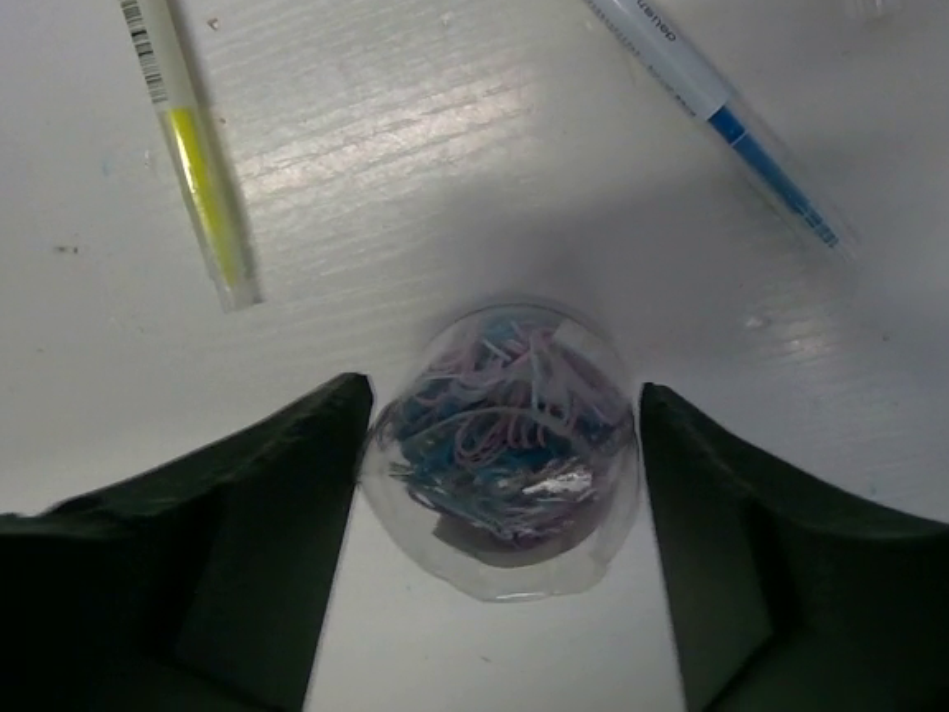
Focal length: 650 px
**Is the blue pen near [638, 23] within 3 cm of the gripper's line of approach?**
Nope

**In this picture, how far from the camera is the blue pen near [638, 23]? Reply in plain English.**
The blue pen near [638, 23] appears at a camera distance of 14.7 cm.

